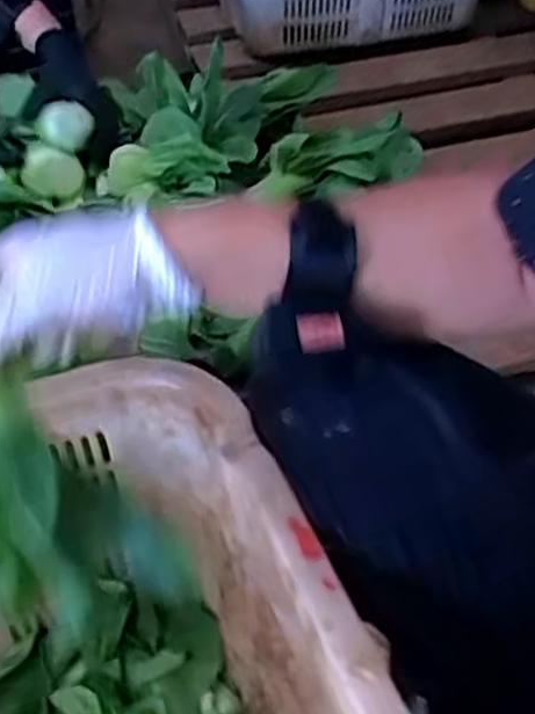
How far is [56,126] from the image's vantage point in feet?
2.918

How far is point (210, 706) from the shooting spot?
70.3cm

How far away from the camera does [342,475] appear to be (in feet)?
1.533

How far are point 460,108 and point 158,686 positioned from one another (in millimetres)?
888

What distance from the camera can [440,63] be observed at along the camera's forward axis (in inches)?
52.41

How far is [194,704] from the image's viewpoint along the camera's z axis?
2.301 ft

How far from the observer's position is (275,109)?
3.230ft

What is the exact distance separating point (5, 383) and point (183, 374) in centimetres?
17.6

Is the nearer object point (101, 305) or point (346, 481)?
point (101, 305)

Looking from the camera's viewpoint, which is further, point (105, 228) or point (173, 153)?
point (173, 153)

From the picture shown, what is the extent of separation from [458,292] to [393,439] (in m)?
0.088

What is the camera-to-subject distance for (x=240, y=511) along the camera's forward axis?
52.1 centimetres

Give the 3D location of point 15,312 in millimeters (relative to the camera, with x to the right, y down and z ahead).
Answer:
(-122, -22, 399)

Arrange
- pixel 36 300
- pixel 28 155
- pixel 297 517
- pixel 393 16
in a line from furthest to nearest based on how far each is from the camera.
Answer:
pixel 393 16 → pixel 28 155 → pixel 297 517 → pixel 36 300

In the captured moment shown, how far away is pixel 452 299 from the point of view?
44.3cm

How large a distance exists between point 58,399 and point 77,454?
0.055 metres

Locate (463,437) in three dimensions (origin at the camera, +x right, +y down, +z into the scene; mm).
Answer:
(107, 43, 463)

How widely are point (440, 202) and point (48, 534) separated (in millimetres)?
262

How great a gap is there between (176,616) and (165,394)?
0.225m

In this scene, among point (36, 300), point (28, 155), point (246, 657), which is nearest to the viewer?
point (36, 300)

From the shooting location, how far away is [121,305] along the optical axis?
411 mm

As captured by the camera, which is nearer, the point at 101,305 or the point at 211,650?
the point at 101,305

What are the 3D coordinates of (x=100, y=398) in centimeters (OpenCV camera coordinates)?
(-11.3, 2.7, 56.4)
